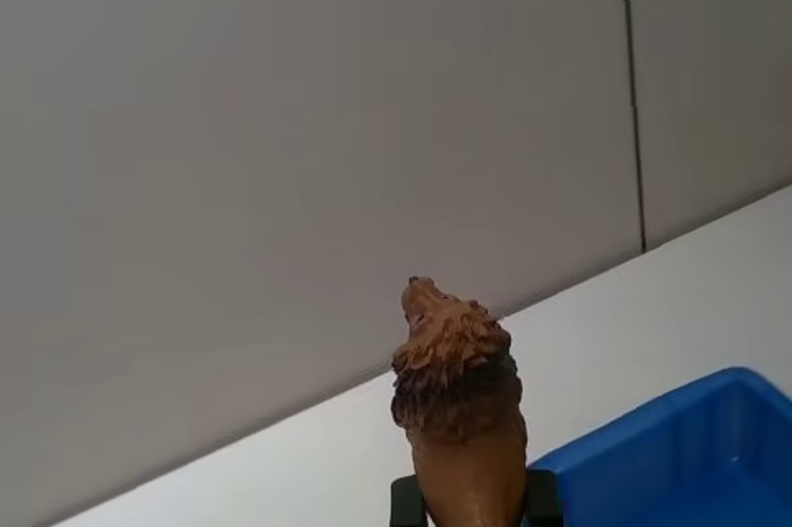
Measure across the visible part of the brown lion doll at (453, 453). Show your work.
Physical size ≈ 2.8 cm
Edges: (413, 458), (524, 446)
Size in the image = √((524 - 413)² + (458 - 446)²) = 112 px
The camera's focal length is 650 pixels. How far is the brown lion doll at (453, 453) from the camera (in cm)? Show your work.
Distance from the camera = focal length × physical size / size in the image = 650 × 2.8 / 112 = 16.2 cm
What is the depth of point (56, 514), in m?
0.443
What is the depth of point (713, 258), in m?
0.548
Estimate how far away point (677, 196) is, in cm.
57.1
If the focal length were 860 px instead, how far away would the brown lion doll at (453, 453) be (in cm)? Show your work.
Distance from the camera = focal length × physical size / size in the image = 860 × 2.8 / 112 = 21.5 cm
